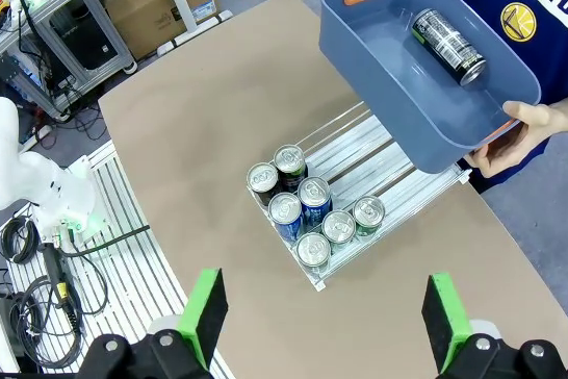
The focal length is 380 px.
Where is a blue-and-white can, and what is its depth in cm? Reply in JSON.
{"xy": [285, 203], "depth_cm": 58.1}
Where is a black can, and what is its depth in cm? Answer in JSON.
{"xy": [442, 41], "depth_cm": 48.7}
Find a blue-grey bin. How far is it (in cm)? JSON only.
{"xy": [383, 0], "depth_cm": 52.7}
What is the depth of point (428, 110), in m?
0.50
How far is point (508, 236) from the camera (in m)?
0.69
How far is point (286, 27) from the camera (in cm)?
89.9
